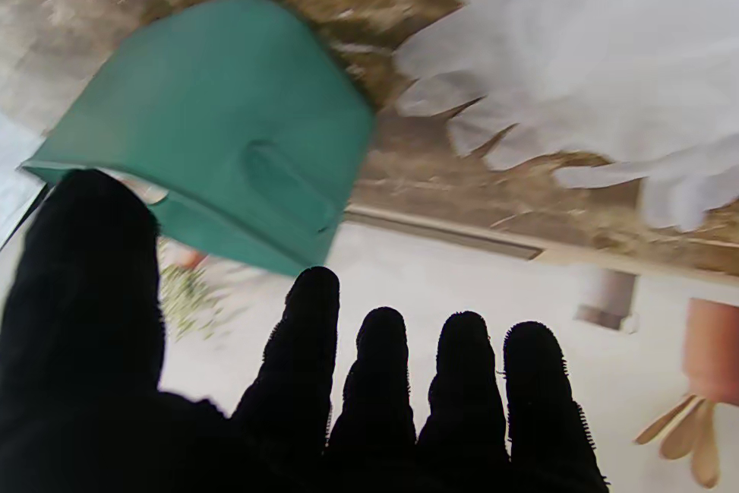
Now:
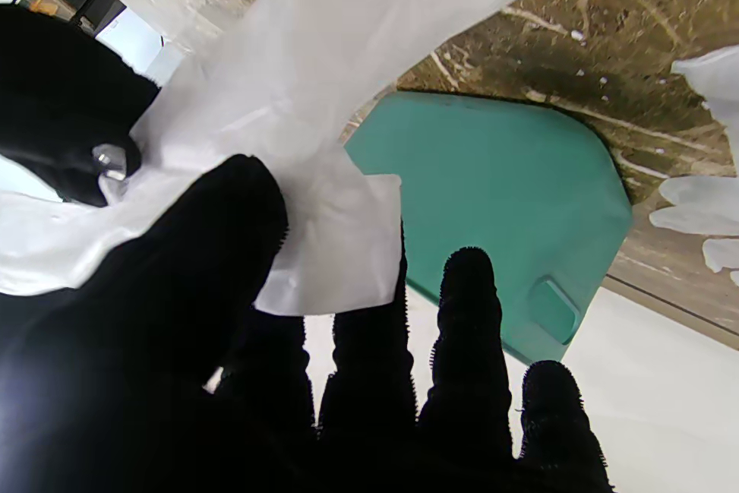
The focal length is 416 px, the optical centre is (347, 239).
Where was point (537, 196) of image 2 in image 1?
[238, 61]
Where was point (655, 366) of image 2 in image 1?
[468, 292]
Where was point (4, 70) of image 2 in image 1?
out of view
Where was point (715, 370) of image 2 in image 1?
[514, 281]
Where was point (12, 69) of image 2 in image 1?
out of view
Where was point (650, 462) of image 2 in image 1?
hidden
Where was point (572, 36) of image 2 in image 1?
out of view
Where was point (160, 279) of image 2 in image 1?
on the gripper
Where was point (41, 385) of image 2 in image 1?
on the gripper
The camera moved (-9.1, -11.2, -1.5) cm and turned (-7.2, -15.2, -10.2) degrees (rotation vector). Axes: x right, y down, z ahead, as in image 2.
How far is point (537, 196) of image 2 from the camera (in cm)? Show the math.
Match in image 1: (238, 61)
Lens distortion: small
Without the rotation = (238, 61) rotated by (7.2, 15.2, 10.2) degrees = (386, -7)
Shift in y = -7 - 196 = -203 px
Pixels from centre = -7 - 239 = -246 px
Depth = (focal length * move down - pixels from centre * move ahead) / shift = (416 * (-11.2) - (-246) * (-1.5)) / (-203) = (-4659.2 - 369) / (-203) = -5028.2 / (-203) = 24.8 cm
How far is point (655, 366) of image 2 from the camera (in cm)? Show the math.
Match in image 1: (468, 292)
Lens distortion: small
Without the rotation = (468, 292) rotated by (7.2, 15.2, 10.2) degrees = (590, 276)
Shift in y = 276 - 366 = -90 px
Pixels from centre = 276 - 239 = 37 px
Depth = (focal length * move down - pixels from centre * move ahead) / shift = (416 * (-11.2) - 37 * (-1.5)) / (-90) = (-4659.2 - (-55.5)) / (-90) = -4603.7 / (-90) = 51.2 cm
